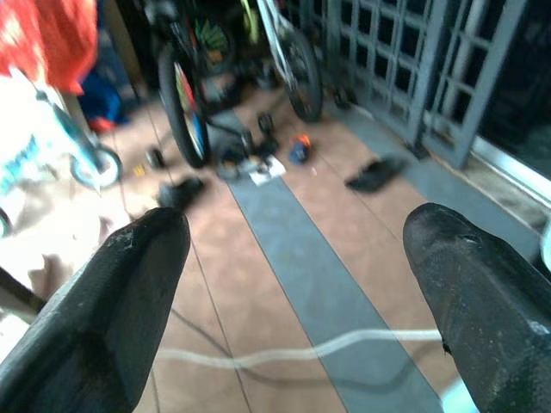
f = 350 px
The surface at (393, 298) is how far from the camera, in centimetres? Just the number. 89.2
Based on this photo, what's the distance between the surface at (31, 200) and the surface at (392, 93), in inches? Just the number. 55.0
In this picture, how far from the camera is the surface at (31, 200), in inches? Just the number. 50.7
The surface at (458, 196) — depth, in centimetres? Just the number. 109.0
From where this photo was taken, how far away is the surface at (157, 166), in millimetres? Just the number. 1310
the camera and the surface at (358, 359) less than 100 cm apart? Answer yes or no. yes
